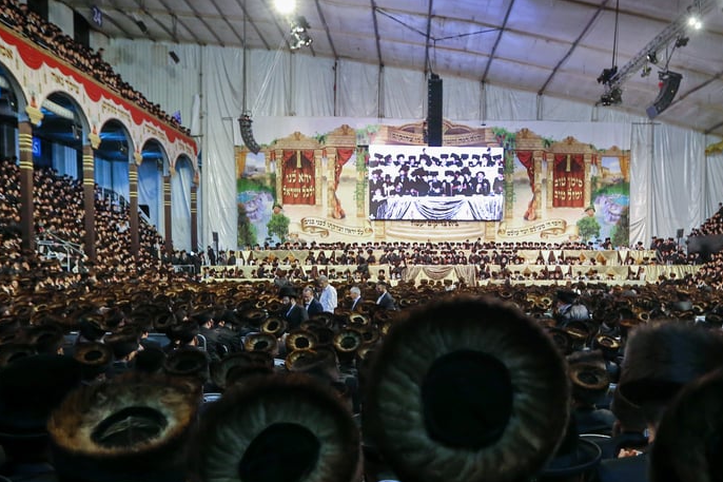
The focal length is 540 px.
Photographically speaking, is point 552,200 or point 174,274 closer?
point 174,274

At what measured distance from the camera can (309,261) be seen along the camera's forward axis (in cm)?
2439

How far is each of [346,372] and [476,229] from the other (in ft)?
78.5

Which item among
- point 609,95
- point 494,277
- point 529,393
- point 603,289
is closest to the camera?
point 529,393

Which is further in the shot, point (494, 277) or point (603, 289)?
point (494, 277)

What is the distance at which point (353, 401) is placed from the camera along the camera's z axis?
4029mm

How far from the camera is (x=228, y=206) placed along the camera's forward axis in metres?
30.1

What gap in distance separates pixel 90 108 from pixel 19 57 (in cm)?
339

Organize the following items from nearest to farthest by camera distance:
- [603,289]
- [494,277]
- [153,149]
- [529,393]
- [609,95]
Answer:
1. [529,393]
2. [603,289]
3. [609,95]
4. [494,277]
5. [153,149]

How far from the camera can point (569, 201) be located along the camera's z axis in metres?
28.0

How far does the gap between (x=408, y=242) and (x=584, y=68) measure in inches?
458

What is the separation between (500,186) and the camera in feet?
91.8

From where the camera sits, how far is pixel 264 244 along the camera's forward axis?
29.5m

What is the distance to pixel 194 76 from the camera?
3119cm

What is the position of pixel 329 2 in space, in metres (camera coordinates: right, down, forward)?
(-0.99, -8.94, 22.37)

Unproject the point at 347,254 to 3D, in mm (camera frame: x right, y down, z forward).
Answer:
(-477, 740, 25196)

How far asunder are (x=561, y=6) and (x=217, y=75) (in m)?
18.8

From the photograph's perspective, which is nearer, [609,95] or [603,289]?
[603,289]

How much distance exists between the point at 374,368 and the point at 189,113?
31.6 m

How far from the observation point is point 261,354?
4184 mm

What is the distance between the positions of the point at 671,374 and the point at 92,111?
72.9ft

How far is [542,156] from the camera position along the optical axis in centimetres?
2823

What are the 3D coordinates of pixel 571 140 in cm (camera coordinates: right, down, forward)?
(1121, -522, 2807)
